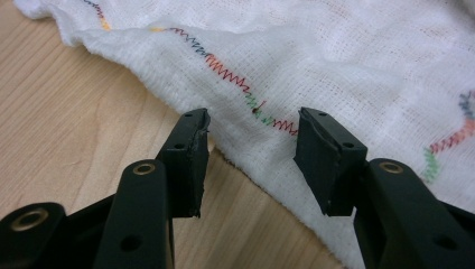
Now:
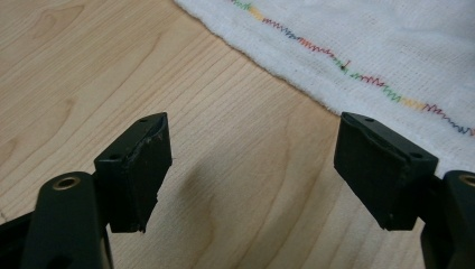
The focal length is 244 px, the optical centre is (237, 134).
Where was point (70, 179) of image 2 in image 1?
on the gripper
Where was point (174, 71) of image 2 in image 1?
out of view
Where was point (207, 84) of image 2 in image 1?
[18, 85]
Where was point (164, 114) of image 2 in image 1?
on the gripper
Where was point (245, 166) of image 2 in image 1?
[54, 160]
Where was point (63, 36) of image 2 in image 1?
out of view
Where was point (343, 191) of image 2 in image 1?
hidden
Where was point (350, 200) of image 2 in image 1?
hidden
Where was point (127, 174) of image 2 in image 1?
on the gripper
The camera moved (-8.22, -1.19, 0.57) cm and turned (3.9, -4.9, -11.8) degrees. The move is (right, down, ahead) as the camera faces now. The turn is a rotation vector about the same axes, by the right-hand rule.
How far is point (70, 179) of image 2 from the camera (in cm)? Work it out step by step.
Same point in image 1: it moves with the camera, so can't triangulate
Depth ≈ 7.0 cm
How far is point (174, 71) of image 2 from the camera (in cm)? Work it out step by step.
Same point in image 1: out of view, so can't triangulate
Depth ≈ 13.9 cm
